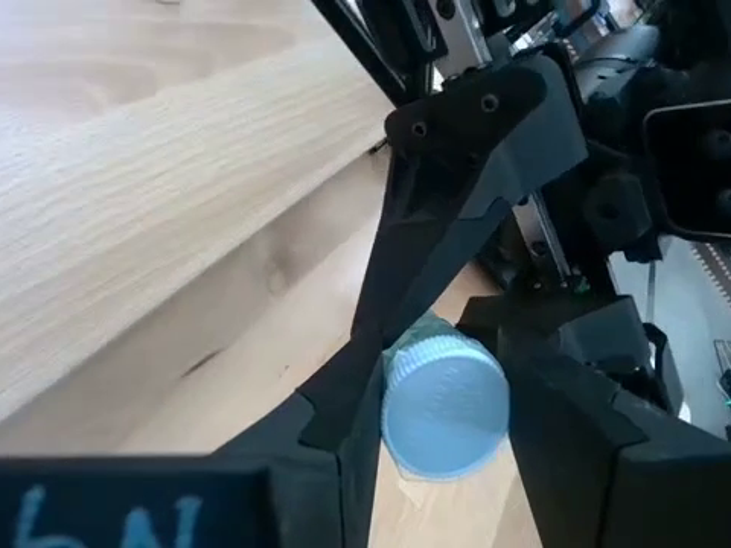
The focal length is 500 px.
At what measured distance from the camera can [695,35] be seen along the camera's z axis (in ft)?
0.531

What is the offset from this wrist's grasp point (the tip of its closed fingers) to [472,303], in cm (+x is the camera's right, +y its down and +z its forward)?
(2.1, -0.7, 7.1)

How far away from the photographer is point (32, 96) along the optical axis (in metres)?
0.238

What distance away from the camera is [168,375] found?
26.9 cm

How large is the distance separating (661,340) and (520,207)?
7.1 centimetres

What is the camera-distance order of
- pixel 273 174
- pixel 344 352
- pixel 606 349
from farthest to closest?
pixel 273 174 > pixel 606 349 > pixel 344 352

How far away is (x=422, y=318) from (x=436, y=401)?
0.092 feet

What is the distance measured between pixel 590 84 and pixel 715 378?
3.912m

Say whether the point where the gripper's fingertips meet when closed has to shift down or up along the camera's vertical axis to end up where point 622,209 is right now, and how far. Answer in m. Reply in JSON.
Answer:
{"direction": "up", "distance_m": 0.038}

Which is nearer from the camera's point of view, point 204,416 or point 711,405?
point 204,416

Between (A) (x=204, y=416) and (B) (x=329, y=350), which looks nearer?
(A) (x=204, y=416)

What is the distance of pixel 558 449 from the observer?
0.076 meters

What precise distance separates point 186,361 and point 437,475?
21.5cm

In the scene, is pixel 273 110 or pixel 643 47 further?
pixel 273 110

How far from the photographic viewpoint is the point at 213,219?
0.272 meters

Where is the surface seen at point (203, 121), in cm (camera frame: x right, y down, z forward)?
(-9.5, -9.0, 29.5)

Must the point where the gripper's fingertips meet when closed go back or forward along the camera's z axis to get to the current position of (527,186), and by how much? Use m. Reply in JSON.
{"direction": "forward", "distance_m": 0.020}

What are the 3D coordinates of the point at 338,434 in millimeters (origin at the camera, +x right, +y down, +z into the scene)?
(-3, 21, 64)

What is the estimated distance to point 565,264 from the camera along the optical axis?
0.167 metres

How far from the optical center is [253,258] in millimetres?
333

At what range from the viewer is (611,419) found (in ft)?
0.211

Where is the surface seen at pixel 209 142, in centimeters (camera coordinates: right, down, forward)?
(-9.0, -7.6, 29.1)

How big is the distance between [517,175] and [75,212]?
0.649 feet

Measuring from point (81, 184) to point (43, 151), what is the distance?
0.021 metres

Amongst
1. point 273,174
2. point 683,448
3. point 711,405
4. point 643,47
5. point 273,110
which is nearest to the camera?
point 683,448

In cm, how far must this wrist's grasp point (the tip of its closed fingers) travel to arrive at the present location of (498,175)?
4.9

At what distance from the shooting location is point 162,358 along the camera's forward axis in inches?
10.63
